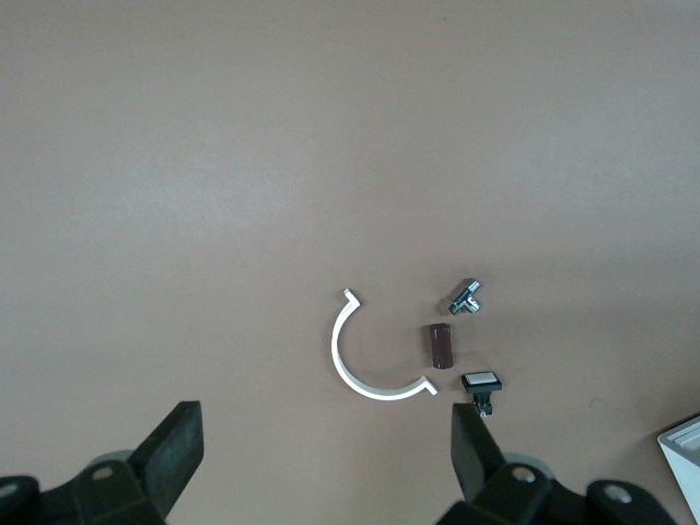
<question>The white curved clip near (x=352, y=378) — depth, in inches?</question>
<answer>24.7 in</answer>
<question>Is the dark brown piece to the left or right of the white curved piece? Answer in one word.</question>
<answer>Right</answer>
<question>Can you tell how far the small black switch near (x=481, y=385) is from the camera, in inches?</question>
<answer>24.0 in</answer>
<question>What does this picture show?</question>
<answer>A few small parts, including a white curved piece, a shiny metal fitting, a dark brown cylinder and a small black part, lie on a plain beige-grey surface in front of two black gripper fingers.</answer>
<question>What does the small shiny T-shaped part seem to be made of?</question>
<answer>It seems to be made of metal.</answer>
